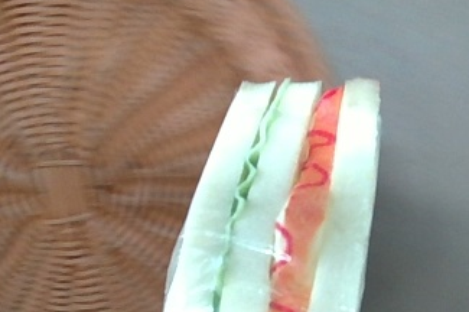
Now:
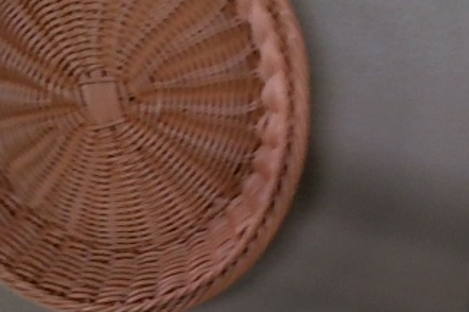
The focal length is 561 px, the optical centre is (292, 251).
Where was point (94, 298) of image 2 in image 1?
out of view
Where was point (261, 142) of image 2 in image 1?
hidden
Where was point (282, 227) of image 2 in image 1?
out of view
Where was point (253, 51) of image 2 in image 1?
hidden
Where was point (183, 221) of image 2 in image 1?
out of view
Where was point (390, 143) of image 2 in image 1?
[424, 249]
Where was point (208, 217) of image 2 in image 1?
out of view
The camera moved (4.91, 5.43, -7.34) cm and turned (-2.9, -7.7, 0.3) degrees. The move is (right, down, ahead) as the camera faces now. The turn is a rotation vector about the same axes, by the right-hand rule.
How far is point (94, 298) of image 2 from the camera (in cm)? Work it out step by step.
In image 1: out of view, so can't triangulate
Depth ~ 39.5 cm
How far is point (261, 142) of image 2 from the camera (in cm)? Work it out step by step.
In image 1: hidden, so can't triangulate
Depth ~ 36.7 cm
